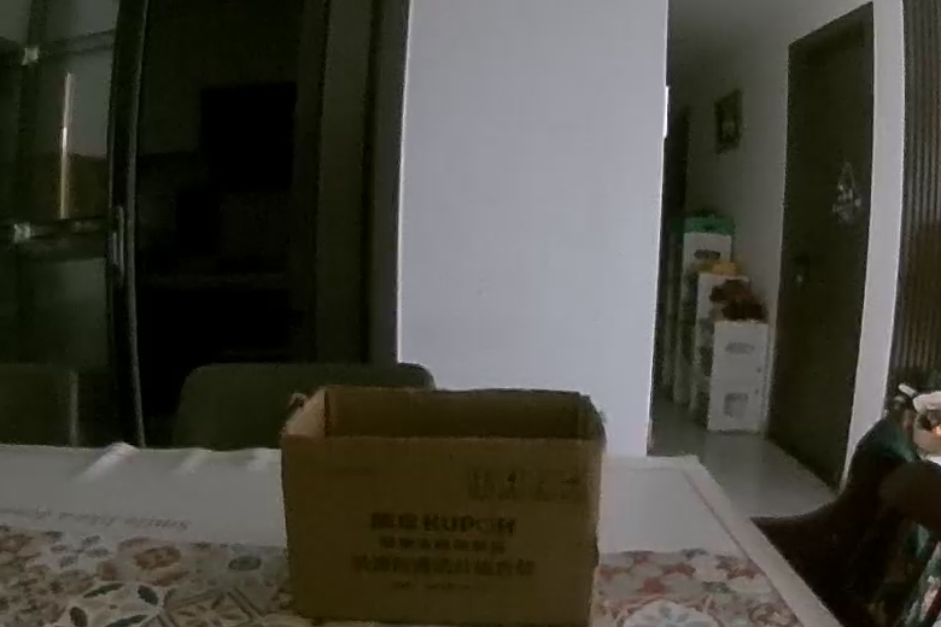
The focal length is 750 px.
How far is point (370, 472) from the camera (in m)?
0.503
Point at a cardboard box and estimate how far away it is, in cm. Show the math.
Position in the image: (426, 507)
Edges: (285, 503), (597, 510)
Size in the image = √((597 - 285)² + (510 - 503)²) = 312 px
Real size ≈ 22.3 cm
Depth = focal length × real size / size in the image = 750 × 22.3 / 312 = 53.6 cm
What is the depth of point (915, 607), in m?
0.722
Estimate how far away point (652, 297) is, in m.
1.701
